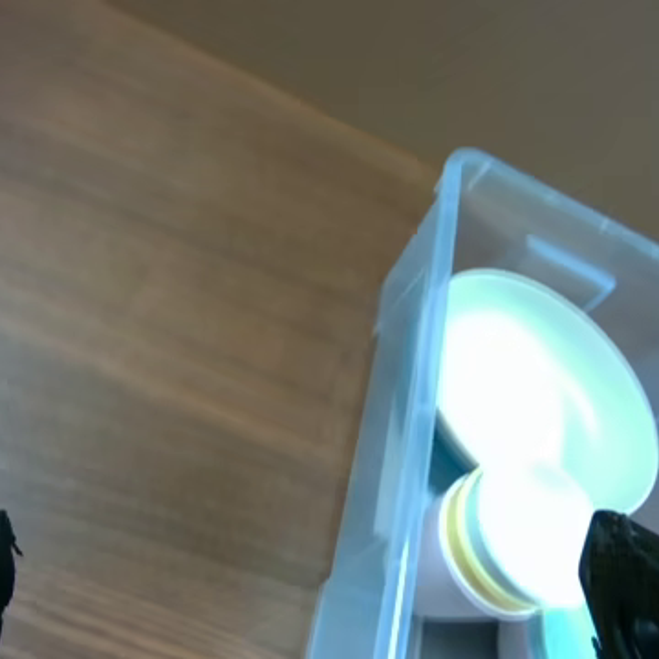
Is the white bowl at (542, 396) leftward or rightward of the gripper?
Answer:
right
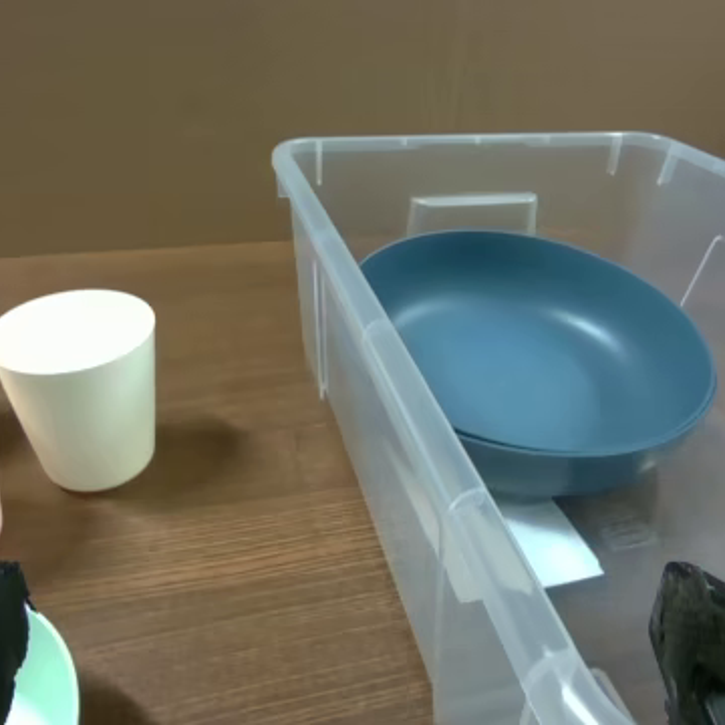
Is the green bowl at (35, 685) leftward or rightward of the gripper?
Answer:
left
